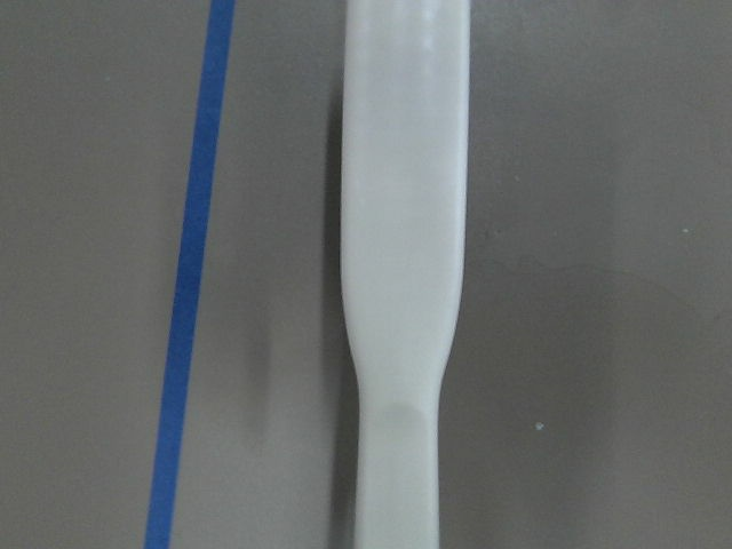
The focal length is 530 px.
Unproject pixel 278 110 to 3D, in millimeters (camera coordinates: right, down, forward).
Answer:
(-37, -67, 218)

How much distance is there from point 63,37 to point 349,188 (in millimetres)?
144

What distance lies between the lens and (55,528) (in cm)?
21.1

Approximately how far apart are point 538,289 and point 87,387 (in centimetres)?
18.6

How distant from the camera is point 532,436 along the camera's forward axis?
0.21m

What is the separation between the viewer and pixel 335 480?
212 millimetres

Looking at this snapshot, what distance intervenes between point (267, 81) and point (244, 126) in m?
0.02

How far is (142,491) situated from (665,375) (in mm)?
215

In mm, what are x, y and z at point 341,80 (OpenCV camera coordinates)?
(-11, -79, 219)

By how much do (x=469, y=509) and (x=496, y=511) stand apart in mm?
11

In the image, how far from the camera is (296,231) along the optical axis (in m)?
0.22

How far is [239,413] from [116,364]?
0.05 metres

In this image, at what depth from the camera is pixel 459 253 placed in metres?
0.18

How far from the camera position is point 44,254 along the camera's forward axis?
0.708 feet

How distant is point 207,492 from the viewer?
0.21 meters

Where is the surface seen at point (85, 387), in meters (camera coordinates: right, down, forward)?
(-0.114, 0.046, 0.213)

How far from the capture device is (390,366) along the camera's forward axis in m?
0.18

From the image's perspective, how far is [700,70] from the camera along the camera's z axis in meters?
0.22
